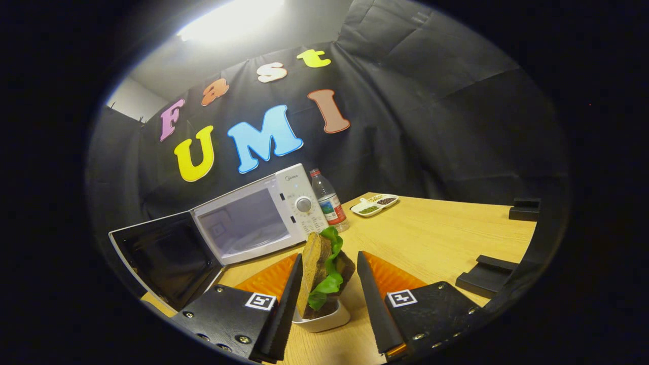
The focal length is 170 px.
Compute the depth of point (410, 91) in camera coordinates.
about 0.569 m
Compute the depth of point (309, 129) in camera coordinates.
about 0.762 m
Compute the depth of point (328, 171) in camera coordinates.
about 0.797 m
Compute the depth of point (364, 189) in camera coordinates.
about 0.840 m
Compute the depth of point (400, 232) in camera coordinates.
about 0.336 m
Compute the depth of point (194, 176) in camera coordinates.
about 0.680 m
